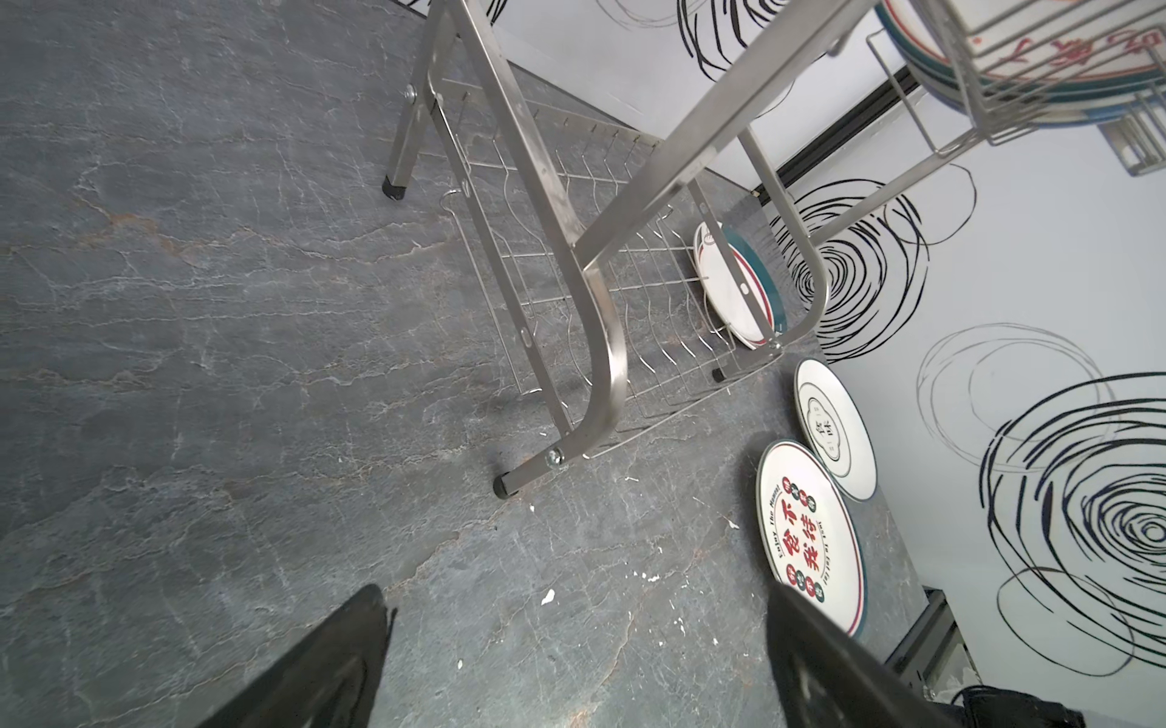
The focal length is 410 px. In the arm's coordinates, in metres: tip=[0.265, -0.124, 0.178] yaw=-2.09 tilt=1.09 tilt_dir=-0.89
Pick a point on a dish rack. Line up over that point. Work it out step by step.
Dish rack: at (568, 218)
Going straight down, the gripper lands at: (391, 611)
Error right in the picture ≈ 0.011 m
Error up in the picture ≈ 0.144 m
Picture right, in the arm's axes = (cos(yaw), sin(yaw)) = (cos(-2.09), sin(-2.09)) = (-0.496, -0.868)
Picture up, in the arm's axes = (-sin(yaw), cos(yaw)) = (0.868, -0.496)
Move = error right * picture right + error up * picture up = 0.011 * (-0.496, -0.868) + 0.144 * (0.868, -0.496) = (0.120, -0.081) m
Goal = tip + move = (0.265, -0.124) + (0.120, -0.081) = (0.385, -0.205) m
Distance to move = sqrt(0.120^2 + (-0.081)^2) = 0.145 m
Lined up to begin with (within 0.02 m)? 0.145 >= 0.02, so no
